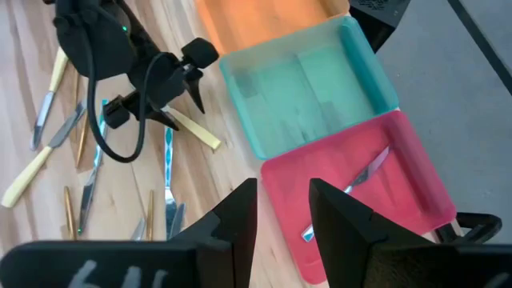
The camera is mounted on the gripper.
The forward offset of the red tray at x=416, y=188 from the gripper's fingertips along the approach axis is 30 cm.
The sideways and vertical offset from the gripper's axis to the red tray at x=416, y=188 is 26 cm right and 17 cm down.
